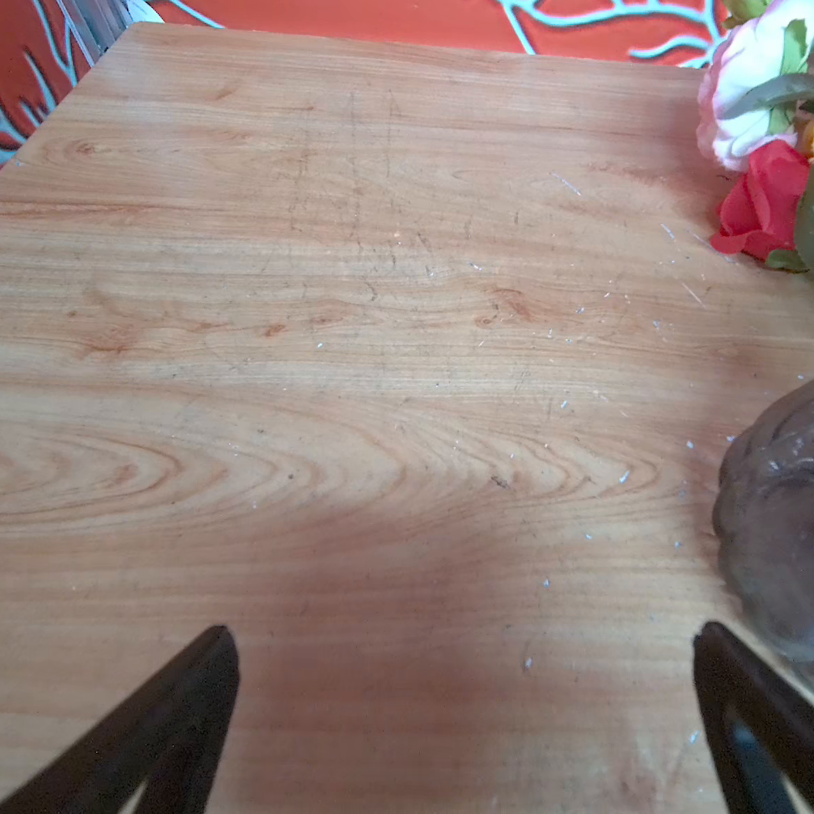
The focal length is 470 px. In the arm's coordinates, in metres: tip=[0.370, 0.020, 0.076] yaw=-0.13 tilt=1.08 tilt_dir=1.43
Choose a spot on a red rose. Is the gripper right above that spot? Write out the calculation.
Red rose: at (756, 213)
Spot straight below the gripper: (451, 680)
Offset right in the image: about 0.153 m
Offset up in the image: about 0.188 m
Image right, in the arm's axes = (cos(yaw), sin(yaw)) = (cos(-0.13), sin(-0.13)) = (0.992, -0.130)
Image up, in the arm's axes = (-sin(yaw), cos(yaw)) = (0.130, 0.992)
Move = offset right * image right + offset up * image up = 0.153 * (0.992, -0.130) + 0.188 * (0.130, 0.992) = (0.176, 0.167) m
Target = tip + move = (0.370, 0.020) + (0.176, 0.167) = (0.546, 0.187) m
Length of the move = sqrt(0.176^2 + 0.167^2) = 0.243 m
Lined up (within 0.02 m)? 0.243 >= 0.02, so no
